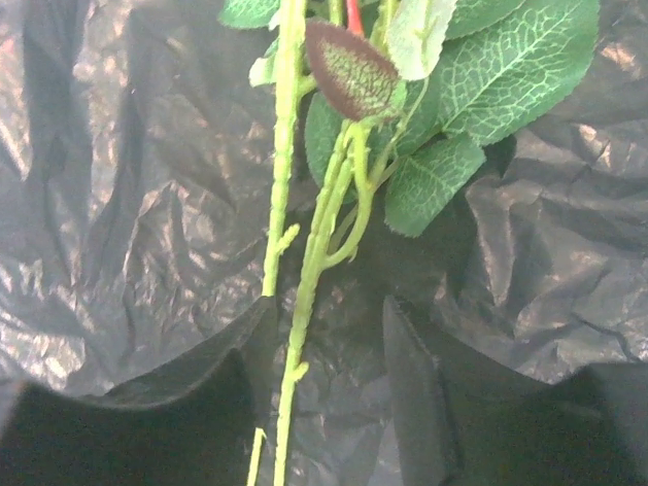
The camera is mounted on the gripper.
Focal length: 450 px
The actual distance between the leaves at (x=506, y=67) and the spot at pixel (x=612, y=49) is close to 29 mm.
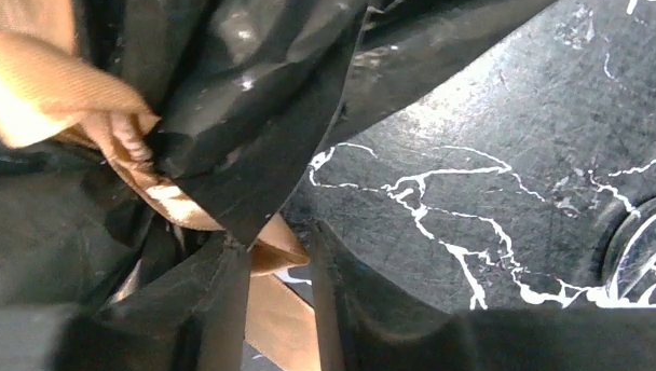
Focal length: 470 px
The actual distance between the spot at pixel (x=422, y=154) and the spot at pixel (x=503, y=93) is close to 32 mm.
